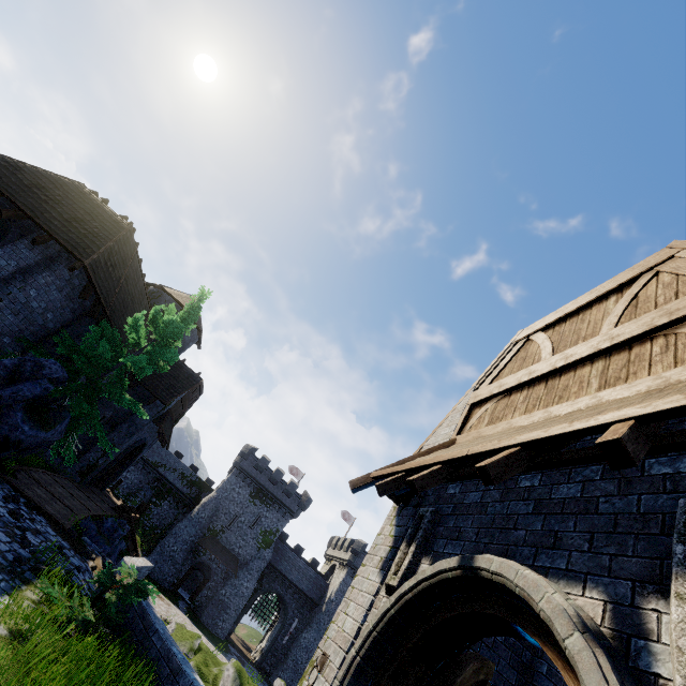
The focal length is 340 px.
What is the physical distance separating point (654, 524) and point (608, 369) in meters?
2.35

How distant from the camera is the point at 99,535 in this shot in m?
14.4

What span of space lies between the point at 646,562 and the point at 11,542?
1095 centimetres

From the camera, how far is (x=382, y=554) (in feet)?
18.6

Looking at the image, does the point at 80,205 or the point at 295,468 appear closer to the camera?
the point at 80,205

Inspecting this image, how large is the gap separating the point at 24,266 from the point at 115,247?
328 centimetres

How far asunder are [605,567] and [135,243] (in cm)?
2015

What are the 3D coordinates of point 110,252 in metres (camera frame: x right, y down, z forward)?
(-9.37, -3.66, 13.84)

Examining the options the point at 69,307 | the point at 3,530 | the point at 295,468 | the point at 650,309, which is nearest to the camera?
the point at 650,309

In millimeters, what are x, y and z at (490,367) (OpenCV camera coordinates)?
(3233, 529, 7523)

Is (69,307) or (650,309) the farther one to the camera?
(69,307)

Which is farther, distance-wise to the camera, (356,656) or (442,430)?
(442,430)

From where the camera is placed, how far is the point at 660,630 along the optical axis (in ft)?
7.33

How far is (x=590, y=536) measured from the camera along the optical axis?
3.07 metres

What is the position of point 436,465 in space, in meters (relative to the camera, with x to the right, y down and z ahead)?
(1.27, 1.66, 4.63)

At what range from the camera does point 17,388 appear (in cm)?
975

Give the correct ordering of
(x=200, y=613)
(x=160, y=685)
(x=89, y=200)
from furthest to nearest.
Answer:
(x=200, y=613), (x=89, y=200), (x=160, y=685)

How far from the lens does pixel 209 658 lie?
57.5 ft

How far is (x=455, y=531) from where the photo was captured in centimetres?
466

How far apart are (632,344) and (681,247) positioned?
1.80 m

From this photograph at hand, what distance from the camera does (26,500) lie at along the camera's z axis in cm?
1040

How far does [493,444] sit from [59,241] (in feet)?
48.4

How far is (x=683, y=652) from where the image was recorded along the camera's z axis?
1.99 m
